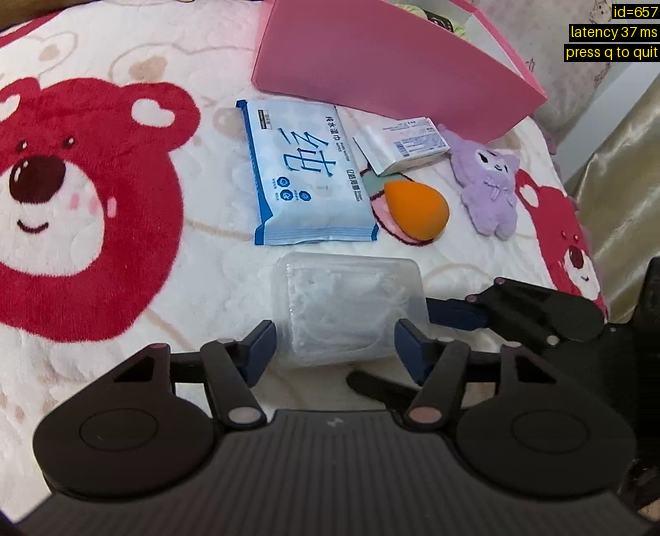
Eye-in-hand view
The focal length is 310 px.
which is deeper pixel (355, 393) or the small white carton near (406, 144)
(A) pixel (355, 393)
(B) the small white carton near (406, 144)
B
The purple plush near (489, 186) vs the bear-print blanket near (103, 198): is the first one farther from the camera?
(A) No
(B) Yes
B
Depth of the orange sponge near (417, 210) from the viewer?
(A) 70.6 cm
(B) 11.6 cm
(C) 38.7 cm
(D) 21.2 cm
D
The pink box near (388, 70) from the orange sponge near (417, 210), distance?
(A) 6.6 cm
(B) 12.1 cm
B
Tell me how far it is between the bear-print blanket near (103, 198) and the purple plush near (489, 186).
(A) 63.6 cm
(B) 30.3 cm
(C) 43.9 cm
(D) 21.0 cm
B
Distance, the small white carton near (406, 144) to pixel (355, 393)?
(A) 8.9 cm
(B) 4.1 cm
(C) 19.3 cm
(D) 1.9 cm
C
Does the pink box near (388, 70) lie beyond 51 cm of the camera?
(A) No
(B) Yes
A
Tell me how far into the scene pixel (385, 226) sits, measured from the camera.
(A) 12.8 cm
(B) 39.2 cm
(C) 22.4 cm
C
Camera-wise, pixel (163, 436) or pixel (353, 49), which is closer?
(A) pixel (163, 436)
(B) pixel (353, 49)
A
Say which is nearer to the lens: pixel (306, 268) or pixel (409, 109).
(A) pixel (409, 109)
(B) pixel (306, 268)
B
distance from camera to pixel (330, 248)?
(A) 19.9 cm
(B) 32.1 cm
A
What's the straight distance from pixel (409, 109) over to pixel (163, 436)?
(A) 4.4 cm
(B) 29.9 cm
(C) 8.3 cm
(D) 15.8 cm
B
